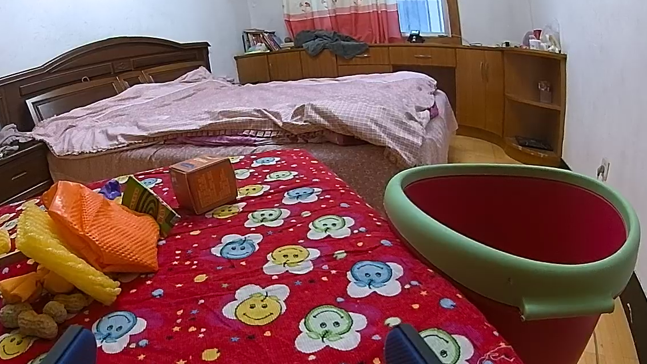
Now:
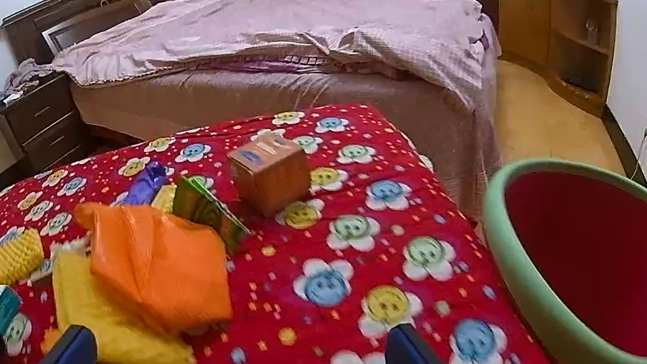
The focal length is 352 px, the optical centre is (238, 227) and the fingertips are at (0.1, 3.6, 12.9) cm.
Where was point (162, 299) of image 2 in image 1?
[101, 238]
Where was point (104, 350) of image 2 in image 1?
[47, 273]
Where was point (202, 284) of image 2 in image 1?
[135, 239]
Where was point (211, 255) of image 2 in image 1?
[146, 226]
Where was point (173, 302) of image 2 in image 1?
[109, 242]
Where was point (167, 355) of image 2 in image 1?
[98, 279]
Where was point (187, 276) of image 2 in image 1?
[123, 232]
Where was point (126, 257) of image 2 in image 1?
[77, 209]
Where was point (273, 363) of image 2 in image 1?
[186, 295]
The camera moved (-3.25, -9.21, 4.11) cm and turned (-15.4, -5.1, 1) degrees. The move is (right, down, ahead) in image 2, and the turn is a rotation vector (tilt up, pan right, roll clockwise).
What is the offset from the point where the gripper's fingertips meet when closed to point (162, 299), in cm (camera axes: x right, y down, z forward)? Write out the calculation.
Match in image 1: (101, 238)
Lens distortion: small
Corrected for the turn = (101, 238) rotated by (15.4, 5.1, -1) degrees = (132, 145)
Parallax in y = 145 - 299 = -154 px
Pixels from centre = 145 - 227 = -82 px
Depth = (focal length × move down - pixels from centre × move ahead) / parallax = (352 × (-9.21) - (-82) × 4.11) / (-154) = (-3241.92 - (-337.02)) / (-154) = -2904.9 / (-154) = 18.9 cm
Right of the camera ≈ -4.2 cm
Down from the camera ≈ 4.0 cm
From the fingertips = (right, down, depth) - fingertips = (-4.2, 4.0, 18.9) - (0.1, 3.6, 12.9) = (-4.3, 0.4, 6.0) cm
Between the fingers? no
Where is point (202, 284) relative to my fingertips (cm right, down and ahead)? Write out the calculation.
Match in image 1: (135, 239)
Lens distortion: small
Corrected for the turn = (135, 239) rotated by (15.4, 5.1, -1) degrees = (166, 145)
Parallax in y = 145 - 284 = -139 px
Pixels from centre = 145 - 227 = -82 px
Depth = (focal length × move down - pixels from centre × move ahead) / parallax = (352 × (-9.21) - (-82) × 4.11) / (-139) = (-3241.92 - (-337.02)) / (-139) = -2904.9 / (-139) = 20.9 cm
Right of the camera = (x - centre x) × depth / focal length = (202 - 238) × 20.9 / 352 = -2.1 cm
Down from the camera = (y - centre y) × depth / focal length = (284 - 227) × 20.9 / 352 = 3.4 cm
From the fingertips = (right, down, depth) - fingertips = (-2.1, 3.4, 20.9) - (0.1, 3.6, 12.9) = (-2.2, -0.2, 8.0) cm
Between the fingers? no
